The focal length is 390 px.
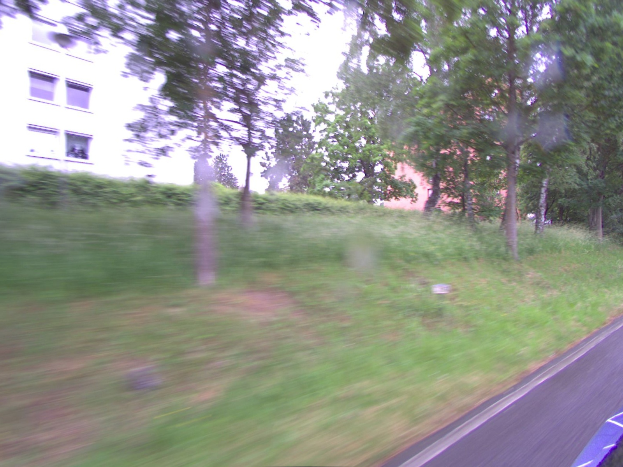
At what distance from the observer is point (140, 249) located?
17.2ft

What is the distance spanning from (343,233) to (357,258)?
587 millimetres

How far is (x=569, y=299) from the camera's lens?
835cm

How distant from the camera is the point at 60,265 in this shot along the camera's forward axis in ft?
15.4

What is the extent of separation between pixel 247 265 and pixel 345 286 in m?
1.77

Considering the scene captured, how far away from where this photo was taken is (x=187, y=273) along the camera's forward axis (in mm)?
5299

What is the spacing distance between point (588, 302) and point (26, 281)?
32.3 feet

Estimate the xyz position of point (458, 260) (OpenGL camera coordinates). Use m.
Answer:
(3.84, -0.68, -10.10)

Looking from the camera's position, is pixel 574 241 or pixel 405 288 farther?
pixel 574 241

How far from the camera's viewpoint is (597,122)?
36.6 ft

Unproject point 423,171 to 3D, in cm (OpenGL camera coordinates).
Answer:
(455, 244, -1571)

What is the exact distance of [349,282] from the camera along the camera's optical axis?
693 centimetres

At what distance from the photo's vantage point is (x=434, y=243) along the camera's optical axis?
33.6 feet

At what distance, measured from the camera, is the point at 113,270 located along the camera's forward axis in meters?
5.00

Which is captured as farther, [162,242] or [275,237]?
[275,237]

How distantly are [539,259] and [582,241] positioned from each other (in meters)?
6.26

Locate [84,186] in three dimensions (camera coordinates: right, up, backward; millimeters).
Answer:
(-8215, 1623, -13917)

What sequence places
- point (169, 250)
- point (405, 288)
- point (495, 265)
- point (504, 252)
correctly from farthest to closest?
point (504, 252)
point (495, 265)
point (405, 288)
point (169, 250)

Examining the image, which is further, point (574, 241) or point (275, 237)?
point (574, 241)

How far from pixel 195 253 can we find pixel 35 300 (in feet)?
6.26

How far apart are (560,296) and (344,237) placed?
4.78m

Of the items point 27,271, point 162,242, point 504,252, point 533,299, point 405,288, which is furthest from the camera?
point 504,252

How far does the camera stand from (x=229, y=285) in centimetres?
564
